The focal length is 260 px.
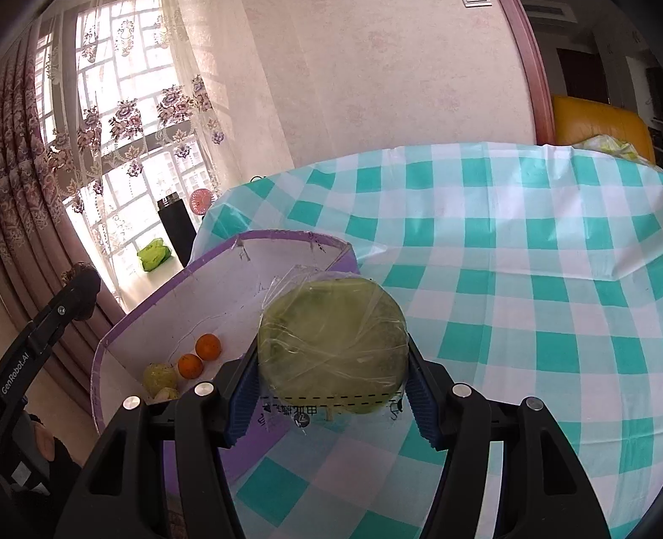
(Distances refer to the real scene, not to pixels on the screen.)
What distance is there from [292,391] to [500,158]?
1.572ft

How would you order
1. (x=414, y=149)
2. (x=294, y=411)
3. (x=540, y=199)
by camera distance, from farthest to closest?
(x=414, y=149)
(x=540, y=199)
(x=294, y=411)

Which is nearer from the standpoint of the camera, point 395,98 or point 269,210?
point 269,210

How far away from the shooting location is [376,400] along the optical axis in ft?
0.286

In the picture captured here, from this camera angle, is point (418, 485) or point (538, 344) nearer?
point (418, 485)

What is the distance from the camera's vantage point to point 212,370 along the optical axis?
0.324 meters

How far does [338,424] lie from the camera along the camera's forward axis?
0.218m

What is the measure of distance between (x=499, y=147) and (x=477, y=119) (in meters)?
0.383

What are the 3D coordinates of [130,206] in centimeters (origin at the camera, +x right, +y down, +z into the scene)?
(-87.1, -27.8, 85.9)

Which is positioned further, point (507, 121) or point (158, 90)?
point (158, 90)

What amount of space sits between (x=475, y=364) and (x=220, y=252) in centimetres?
39.1

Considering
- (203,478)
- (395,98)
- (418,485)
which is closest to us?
(203,478)

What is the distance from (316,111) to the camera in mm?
899

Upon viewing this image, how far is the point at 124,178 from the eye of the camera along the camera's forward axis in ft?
2.493

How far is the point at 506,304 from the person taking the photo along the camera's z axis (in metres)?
0.274

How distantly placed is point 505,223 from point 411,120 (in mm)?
574

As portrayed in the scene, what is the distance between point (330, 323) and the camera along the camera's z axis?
0.328ft

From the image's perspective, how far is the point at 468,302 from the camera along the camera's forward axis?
302mm

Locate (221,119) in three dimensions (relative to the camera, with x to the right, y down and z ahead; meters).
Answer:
(-0.479, -0.655, 0.932)

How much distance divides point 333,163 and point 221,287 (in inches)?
14.58

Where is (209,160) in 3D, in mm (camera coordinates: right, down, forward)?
(-621, -557, 1144)

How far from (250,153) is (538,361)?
1095 millimetres

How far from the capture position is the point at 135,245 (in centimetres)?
96.2
